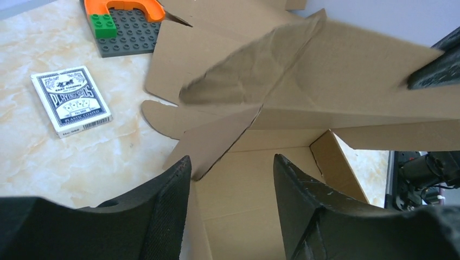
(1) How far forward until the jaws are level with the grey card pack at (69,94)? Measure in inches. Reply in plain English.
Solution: Counting only the direction the gripper points, the grey card pack at (69,94) is ahead of the jaw tips by 6.0in.
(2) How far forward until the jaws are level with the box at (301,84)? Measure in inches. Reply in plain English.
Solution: Counting only the direction the gripper points, the box at (301,84) is ahead of the jaw tips by 0.9in.
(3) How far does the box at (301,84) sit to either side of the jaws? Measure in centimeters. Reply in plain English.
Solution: The left/right gap between the gripper fingers and the box at (301,84) measures 3.8cm right.
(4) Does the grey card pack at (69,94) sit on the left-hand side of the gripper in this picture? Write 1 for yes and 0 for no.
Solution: 1
